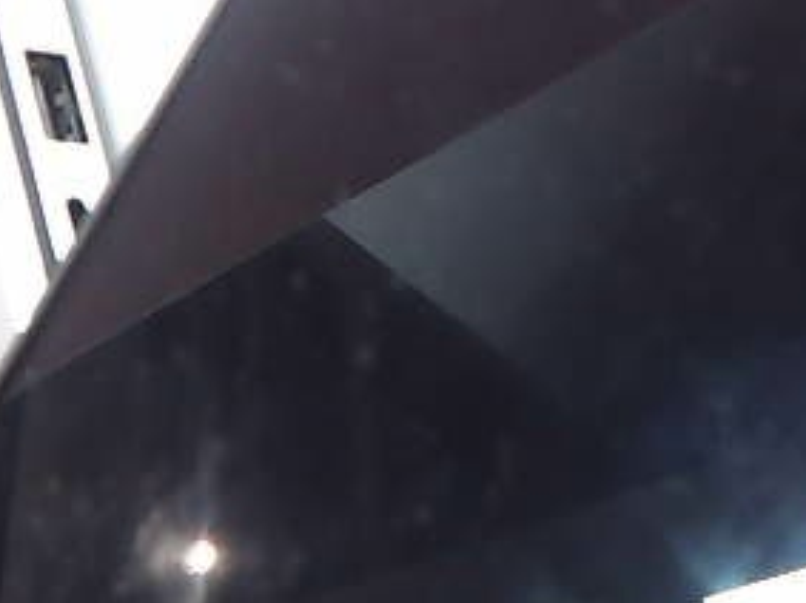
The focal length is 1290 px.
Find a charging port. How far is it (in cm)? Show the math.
Location: (55, 95)
Endpoints: (44, 53), (68, 141)
Size in pixels = √((68 − 44)² + (141 − 53)²) = 91 px
Physical size ≈ 1.3 cm
Depth = focal length × physical size / size in pixels = 1290 × 1.3 / 91 = 18.4 cm
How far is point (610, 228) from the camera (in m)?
0.08
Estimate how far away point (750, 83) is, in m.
0.07
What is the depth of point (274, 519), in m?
0.11
